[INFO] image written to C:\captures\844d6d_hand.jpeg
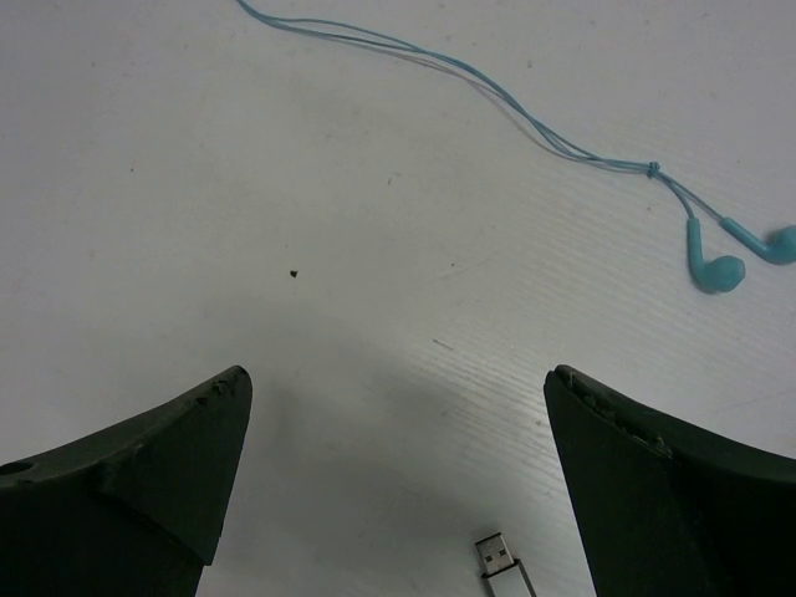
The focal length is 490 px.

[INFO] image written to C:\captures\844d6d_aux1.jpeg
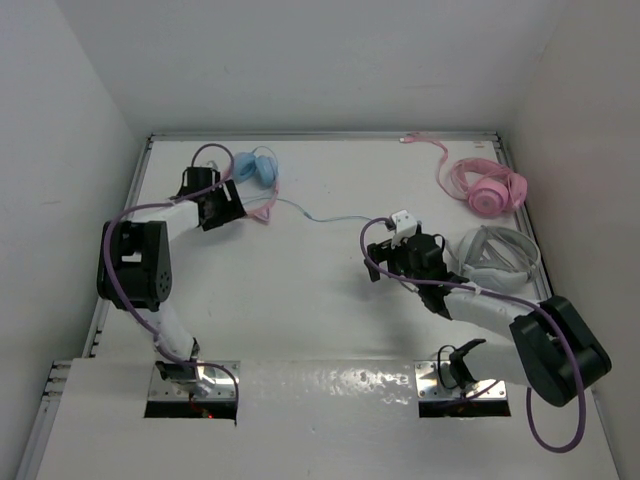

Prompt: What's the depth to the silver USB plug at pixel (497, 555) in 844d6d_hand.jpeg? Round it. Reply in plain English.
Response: The silver USB plug at pixel (497, 555) in 844d6d_hand.jpeg is at a depth of 19 centimetres.

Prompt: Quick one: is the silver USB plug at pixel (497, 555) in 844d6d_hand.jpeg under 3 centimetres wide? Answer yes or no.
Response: Yes

